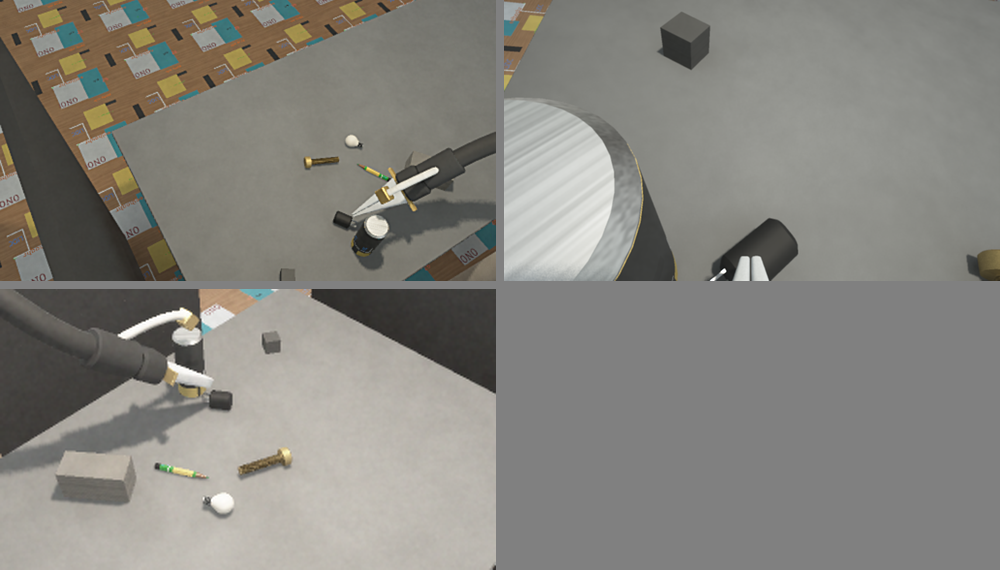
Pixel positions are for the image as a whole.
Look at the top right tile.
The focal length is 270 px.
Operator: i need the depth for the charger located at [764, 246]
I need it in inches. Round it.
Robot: approx. 6 inches
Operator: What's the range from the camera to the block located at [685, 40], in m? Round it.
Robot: approx. 0.23 metres
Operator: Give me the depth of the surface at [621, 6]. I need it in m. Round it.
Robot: approx. 0.28 metres
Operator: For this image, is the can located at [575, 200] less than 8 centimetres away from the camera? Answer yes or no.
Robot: yes
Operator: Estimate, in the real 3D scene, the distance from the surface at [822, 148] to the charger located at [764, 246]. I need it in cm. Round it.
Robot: approx. 11 centimetres
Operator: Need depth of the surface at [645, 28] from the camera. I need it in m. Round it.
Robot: approx. 0.27 metres
